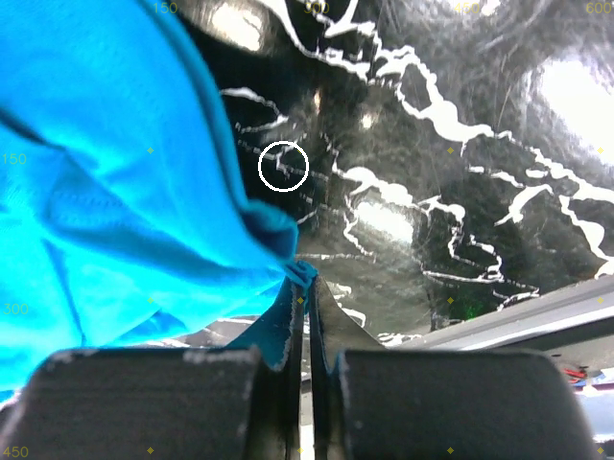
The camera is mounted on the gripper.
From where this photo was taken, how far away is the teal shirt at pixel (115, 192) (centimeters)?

12.5

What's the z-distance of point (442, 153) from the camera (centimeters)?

12.0

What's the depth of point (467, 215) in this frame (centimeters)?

14.6

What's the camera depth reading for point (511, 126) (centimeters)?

11.0

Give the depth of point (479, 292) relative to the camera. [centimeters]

19.8

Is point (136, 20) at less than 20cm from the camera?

yes

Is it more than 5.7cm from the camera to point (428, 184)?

yes

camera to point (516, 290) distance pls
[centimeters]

19.4

